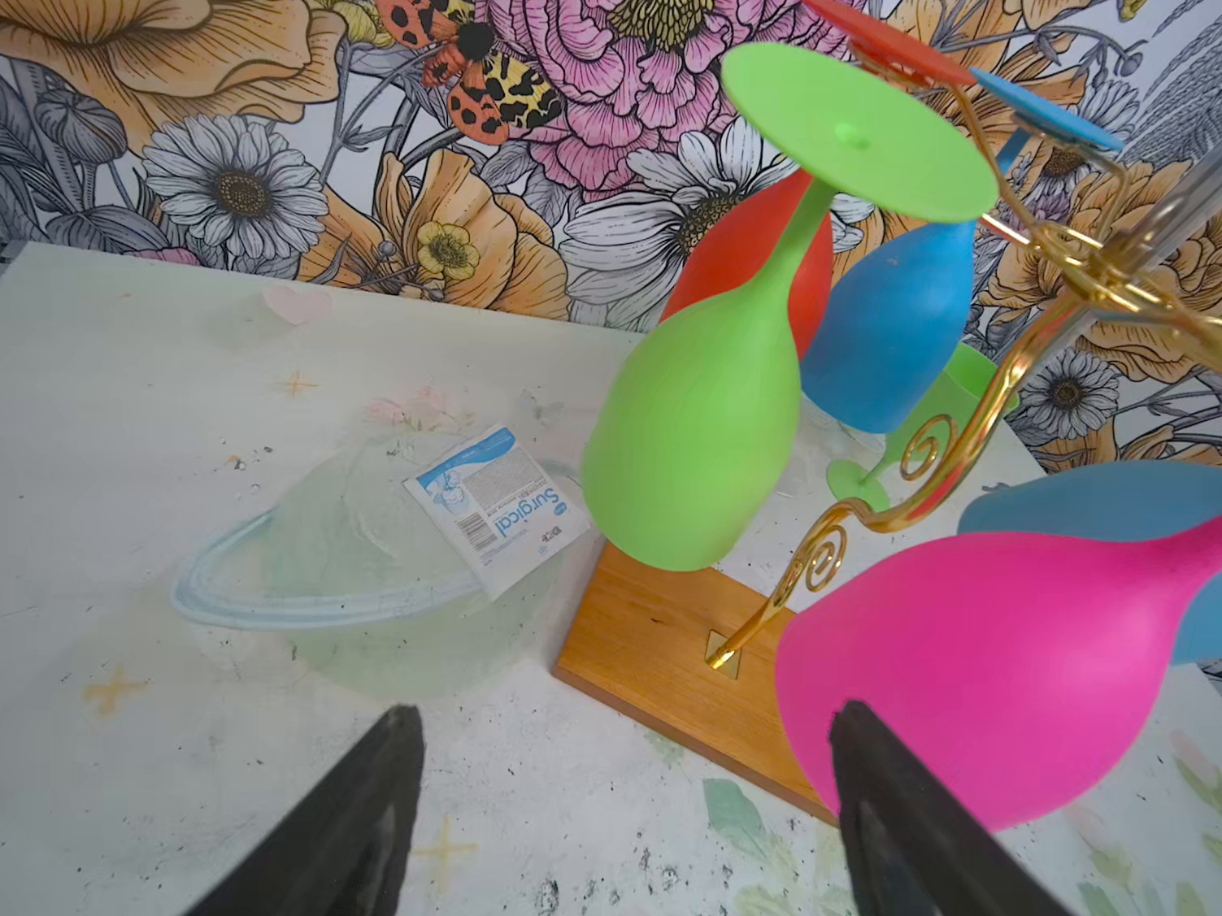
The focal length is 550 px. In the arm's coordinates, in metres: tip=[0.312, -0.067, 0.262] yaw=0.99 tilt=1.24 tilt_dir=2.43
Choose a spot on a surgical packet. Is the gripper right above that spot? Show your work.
Surgical packet: pixel (497, 505)
Going straight down, the gripper lands at: (457, 891)
Offset right in the picture ≈ -0.015 m, after correcting for the viewing angle (in raw pixels, the point is right of the landing spot)
Offset up in the picture ≈ 0.218 m
Picture right, in the arm's axes = (cos(yaw), sin(yaw)) = (cos(0.99), sin(0.99)) = (0.549, 0.836)
Picture up, in the arm's axes = (-sin(yaw), cos(yaw)) = (-0.836, 0.549)
Move = offset right * picture right + offset up * picture up = -0.015 * (0.549, 0.836) + 0.218 * (-0.836, 0.549) = (-0.190, 0.107) m
Goal = tip + move = (0.312, -0.067) + (-0.190, 0.107) = (0.122, 0.040) m
Distance to move = sqrt((-0.190)^2 + 0.107^2) = 0.218 m
Lined up (within 0.02 m)? 0.218 >= 0.02, so no
